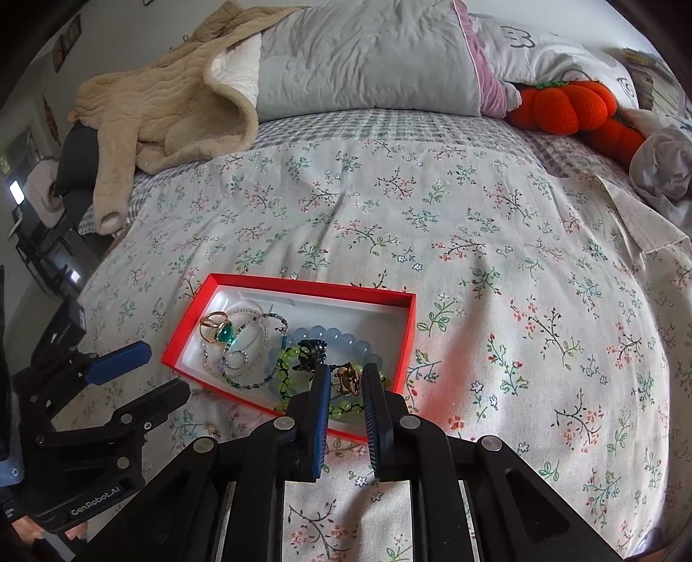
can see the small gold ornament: YES
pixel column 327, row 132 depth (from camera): 422 mm
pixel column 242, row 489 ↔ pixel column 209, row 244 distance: 353 mm
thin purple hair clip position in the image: not visible
